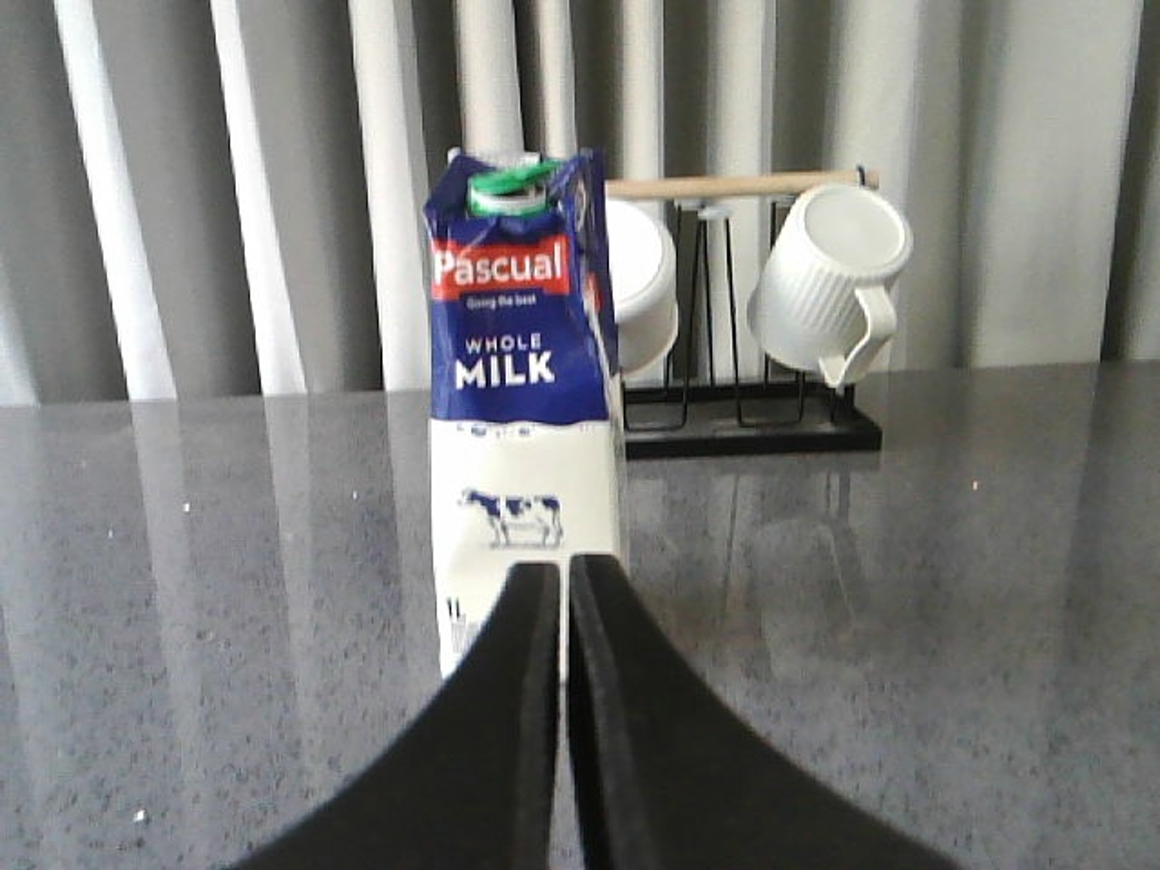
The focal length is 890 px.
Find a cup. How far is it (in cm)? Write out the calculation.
Position in the image: (823, 318)
Edges: (798, 368), (877, 195)
Size in pixels = √((877 - 798)² + (368 - 195)²) = 190 px
Actual size ≈ 11.8 cm
Depth = focal length × actual size / size in pixels = 890 × 11.8 / 190 = 55.3 cm
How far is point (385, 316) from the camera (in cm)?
75.9
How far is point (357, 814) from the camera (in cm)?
6.3
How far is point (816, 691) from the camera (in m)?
0.34
